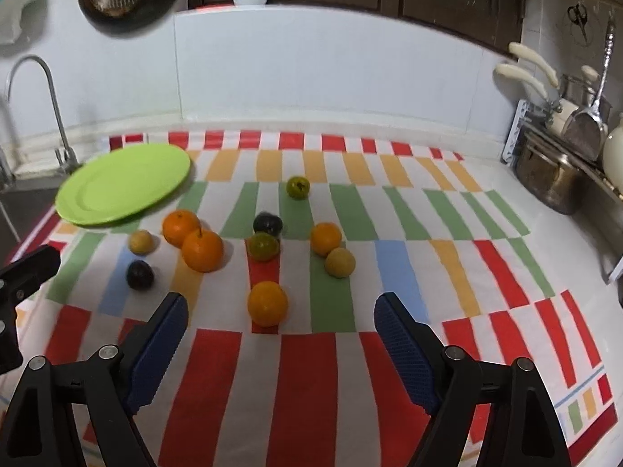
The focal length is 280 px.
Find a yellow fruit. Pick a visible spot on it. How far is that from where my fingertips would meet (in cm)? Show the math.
Where the fingertips would meet: pixel (283, 294), depth ≈ 12.9 cm
Yellow fruit: pixel (340, 264), depth ≈ 24.1 cm
Forward = object depth - fingertip depth = 24.1 - 12.9 = 11.2 cm
Right of the fingertips ≈ 5.2 cm
Down from the fingertips ≈ 0.5 cm
Total distance = √(forward² + right² + down²) = √(11.2² + 5.2² + 0.5²) = 12.4 cm
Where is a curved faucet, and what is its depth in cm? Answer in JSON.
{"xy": [67, 162], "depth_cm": 40.1}
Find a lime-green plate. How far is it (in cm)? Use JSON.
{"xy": [130, 178], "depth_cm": 37.9}
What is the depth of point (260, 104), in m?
0.467
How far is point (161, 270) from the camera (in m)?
0.250
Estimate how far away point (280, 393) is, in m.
0.166
